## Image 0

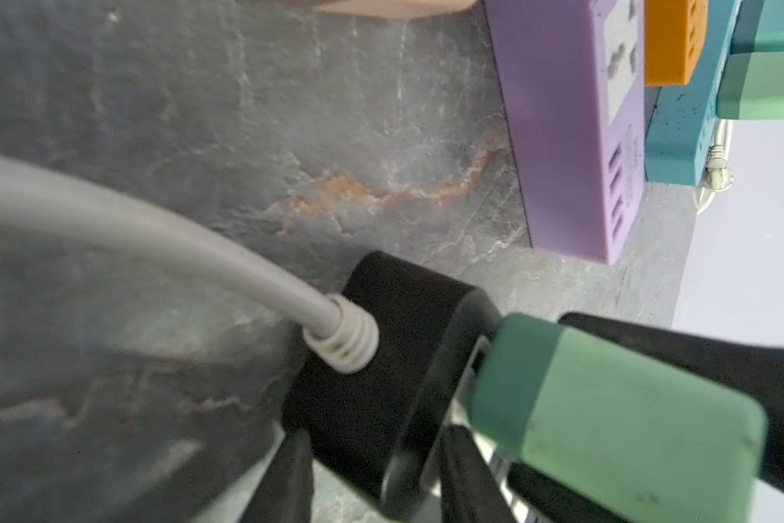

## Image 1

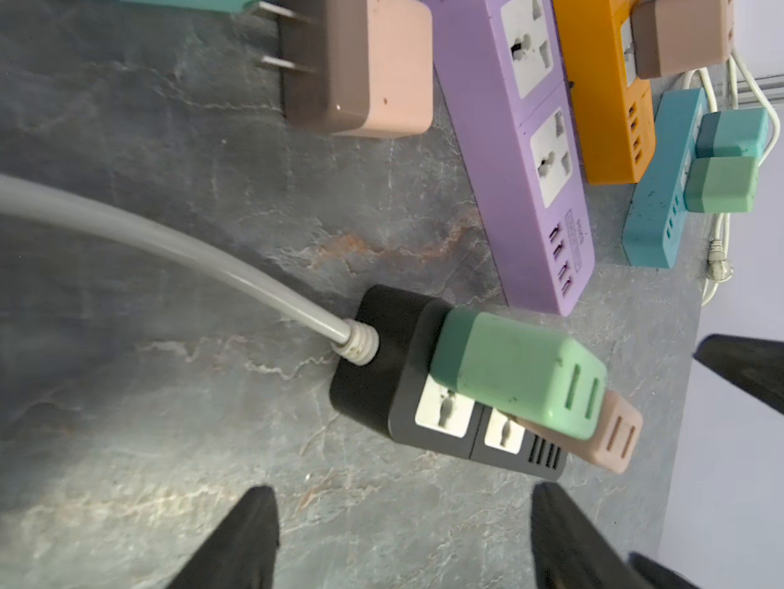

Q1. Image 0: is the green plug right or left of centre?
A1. right

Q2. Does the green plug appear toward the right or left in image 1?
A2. right

